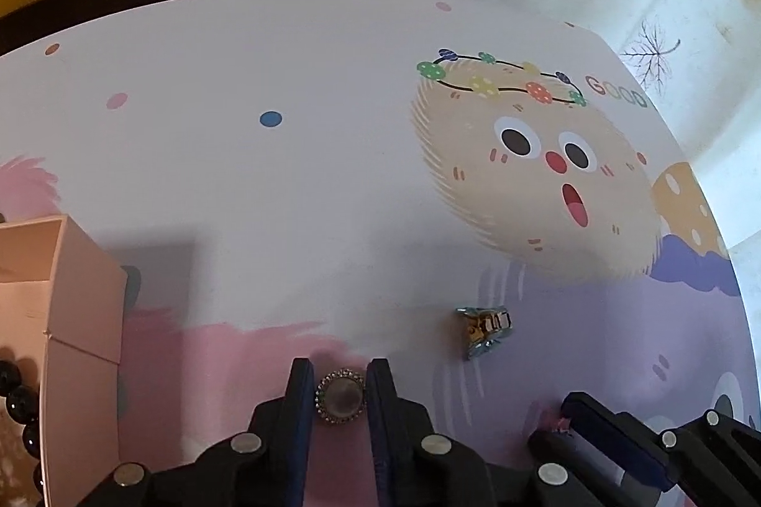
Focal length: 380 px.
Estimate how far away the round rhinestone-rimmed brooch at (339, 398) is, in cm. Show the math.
True size: about 2.0 cm
Endpoints: (339, 424), (340, 368)
Apparent size = sqrt((340 - 339)^2 + (424 - 368)^2) = 56 px
Depth = focal length * true size / apparent size = 380 * 2.0 / 56 = 13.6 cm
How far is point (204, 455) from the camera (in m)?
0.07
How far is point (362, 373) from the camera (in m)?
0.13
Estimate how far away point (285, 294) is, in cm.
13.9
